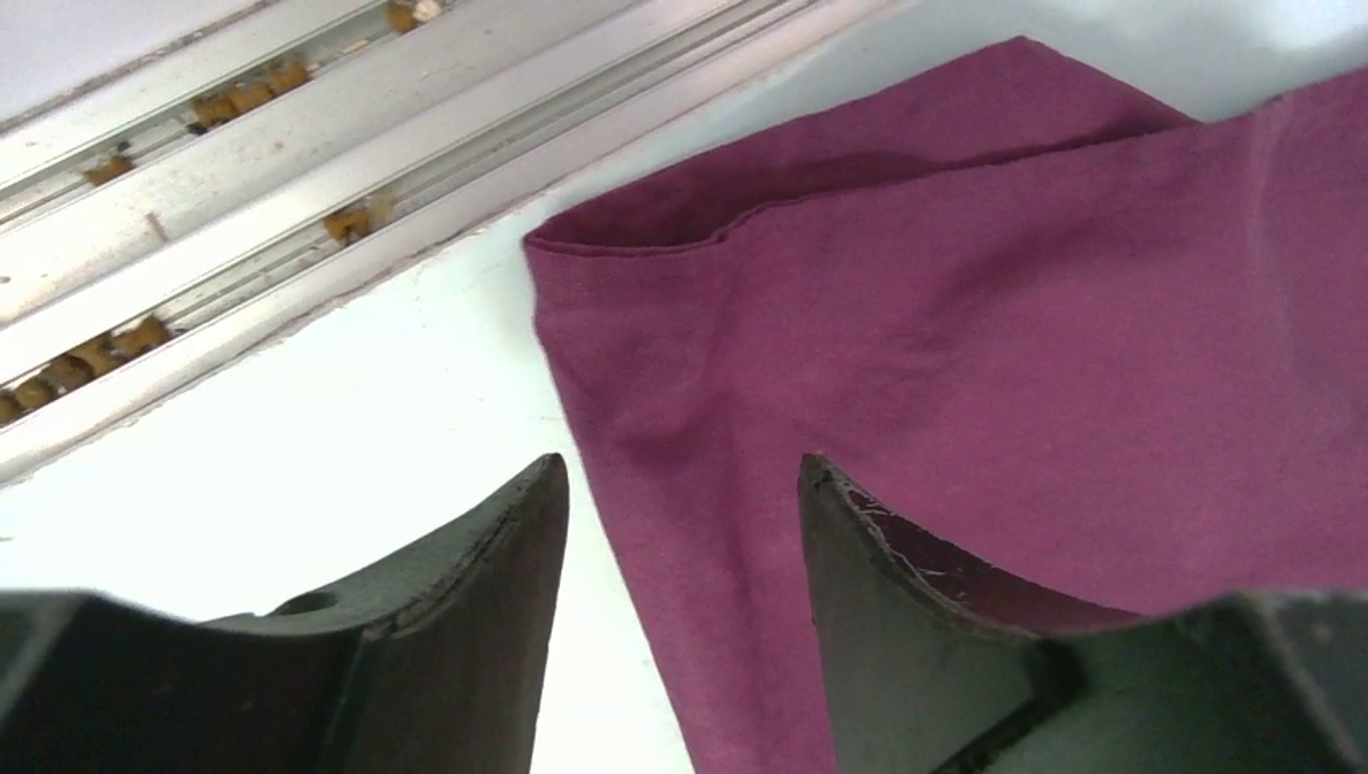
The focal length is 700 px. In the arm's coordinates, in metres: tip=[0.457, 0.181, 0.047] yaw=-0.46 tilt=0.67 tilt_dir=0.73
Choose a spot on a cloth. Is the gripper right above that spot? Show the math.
Cloth: at (999, 286)
Going straight down, the gripper lands at: (653, 436)
Gap right in the image ≈ 0.094 m
Gap up in the image ≈ 0.035 m
Image right, in the arm's axes = (cos(yaw), sin(yaw)) = (cos(-0.46), sin(-0.46)) = (0.896, -0.444)
Image up, in the arm's axes = (-sin(yaw), cos(yaw)) = (0.444, 0.896)
Move = gap right × image right + gap up × image up = 0.094 × (0.896, -0.444) + 0.035 × (0.444, 0.896) = (0.100, -0.010) m
New position = tip + move = (0.457, 0.181) + (0.100, -0.010) = (0.557, 0.171) m
Distance to move = √(0.100² + (-0.010)²) = 0.100 m
Lined up (within 0.02 m)? 0.100 ≥ 0.02, so no
